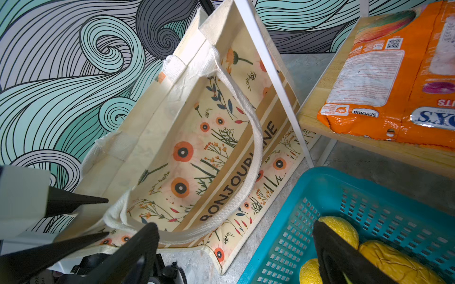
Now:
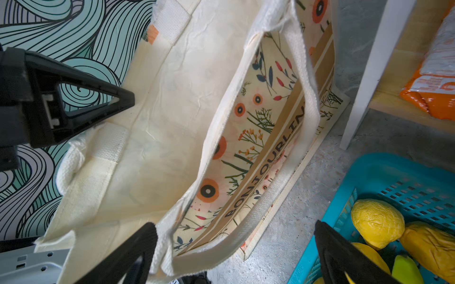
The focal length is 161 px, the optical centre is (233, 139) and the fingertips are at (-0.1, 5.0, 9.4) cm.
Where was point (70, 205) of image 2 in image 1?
[85, 186]
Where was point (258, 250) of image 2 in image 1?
[235, 267]
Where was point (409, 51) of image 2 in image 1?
[327, 88]
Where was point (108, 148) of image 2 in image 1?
[119, 149]
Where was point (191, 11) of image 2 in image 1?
[187, 63]
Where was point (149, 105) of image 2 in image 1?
[153, 122]
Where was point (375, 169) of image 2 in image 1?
[320, 182]
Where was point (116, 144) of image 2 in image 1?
[125, 147]
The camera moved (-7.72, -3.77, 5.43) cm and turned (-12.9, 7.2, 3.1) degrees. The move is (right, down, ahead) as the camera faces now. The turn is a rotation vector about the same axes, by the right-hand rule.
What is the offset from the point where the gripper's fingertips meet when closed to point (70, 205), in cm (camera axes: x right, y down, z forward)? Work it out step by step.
In image 1: (85, 186)
Lens distortion: small
With the camera's turn undone = (85, 186) rotated by (12.9, -7.2, -3.1) degrees = (54, 161)
Disparity in y = 161 - 205 = -44 px
Pixels from centre = 161 - 139 = 22 px
Depth = (focal length × move down - pixels from centre × move ahead) / disparity = (161 × (-3.77) - 22 × 5.43) / (-44) = (-606.97 - 119.46) / (-44) = -726.43 / (-44) = 16.5 cm
Right of the camera ≈ -16.9 cm
Down from the camera ≈ 6.3 cm
Offset = (right, down, depth) - fingertips = (-16.9, 6.3, 16.5) - (-0.1, 5.0, 9.4) = (-16.8, 1.3, 7.1) cm
If I closed now, would that point be between the fingertips? no
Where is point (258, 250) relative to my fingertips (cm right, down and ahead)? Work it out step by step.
In image 1: (235, 267)
Lens distortion: small
With the camera's turn undone = (235, 267) rotated by (12.9, -7.2, -3.1) degrees = (221, 217)
Disparity in x = 221 - 258 = -37 px
Pixels from centre = 221 - 233 = -12 px
Depth = (focal length × move right - pixels from centre × move ahead) / disparity = (161 × (-7.72) - (-12) × 5.43) / (-37) = (-1242.92 - (-65.16)) / (-37) = -1177.76 / (-37) = 31.8 cm
Right of the camera ≈ 4.9 cm
Down from the camera ≈ 20.7 cm
Offset = (right, down, depth) - fingertips = (4.9, 20.7, 31.8) - (-0.1, 5.0, 9.4) = (5.0, 15.7, 22.4) cm
If I closed now, would that point be between the fingertips? no
